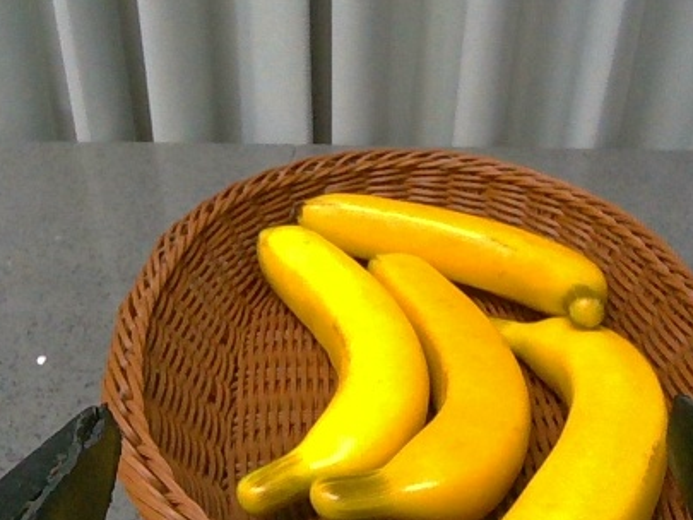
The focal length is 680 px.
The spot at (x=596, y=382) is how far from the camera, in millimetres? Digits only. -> 281
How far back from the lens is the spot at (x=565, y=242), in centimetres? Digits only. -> 39.7
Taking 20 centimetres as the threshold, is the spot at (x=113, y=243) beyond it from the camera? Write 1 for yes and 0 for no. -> 1
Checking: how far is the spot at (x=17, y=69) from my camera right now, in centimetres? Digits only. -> 64.0
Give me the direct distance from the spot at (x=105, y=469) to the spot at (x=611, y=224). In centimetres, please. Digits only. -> 32.9
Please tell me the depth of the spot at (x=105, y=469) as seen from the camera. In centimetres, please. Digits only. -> 9.7
